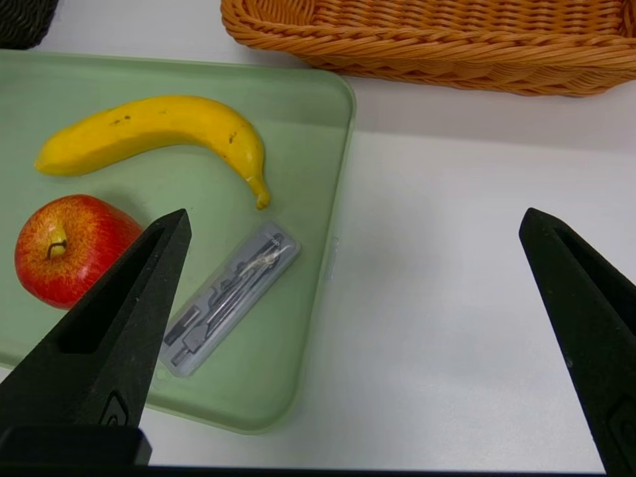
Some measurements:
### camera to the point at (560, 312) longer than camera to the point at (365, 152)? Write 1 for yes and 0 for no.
0

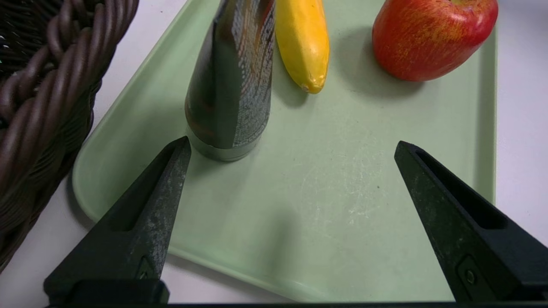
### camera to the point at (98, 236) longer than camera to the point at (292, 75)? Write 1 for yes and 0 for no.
0

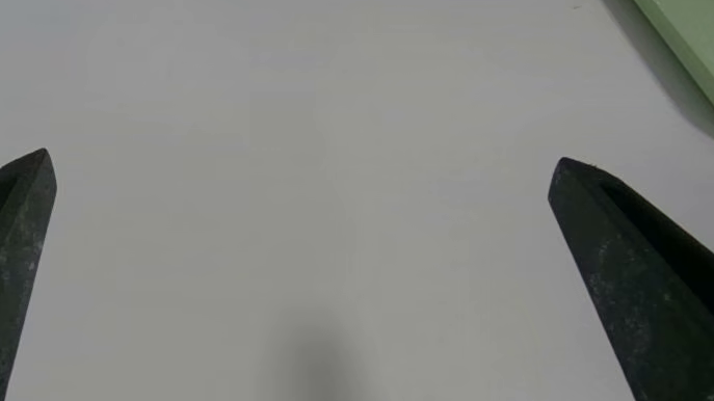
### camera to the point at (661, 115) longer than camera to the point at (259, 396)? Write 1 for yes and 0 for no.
1

